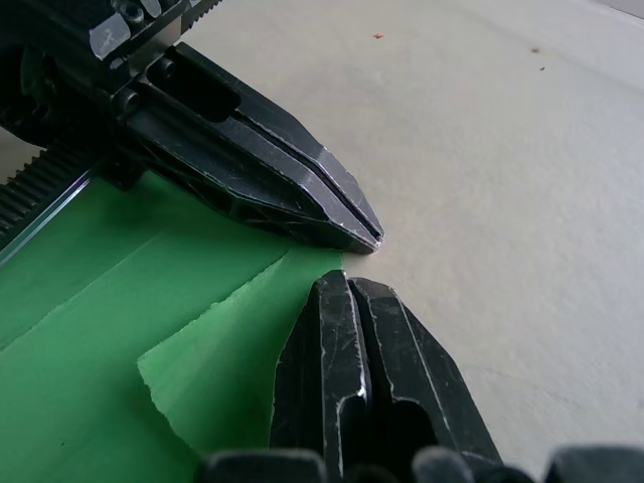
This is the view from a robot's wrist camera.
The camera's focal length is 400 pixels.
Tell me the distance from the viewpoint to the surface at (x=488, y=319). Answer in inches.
3.9in.
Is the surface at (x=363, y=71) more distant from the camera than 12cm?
Yes.
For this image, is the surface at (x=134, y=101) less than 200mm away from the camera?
Yes.
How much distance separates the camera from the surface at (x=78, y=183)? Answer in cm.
10.0cm.
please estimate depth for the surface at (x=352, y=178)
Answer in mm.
106mm.
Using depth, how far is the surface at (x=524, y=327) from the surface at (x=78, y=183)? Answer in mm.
119mm.
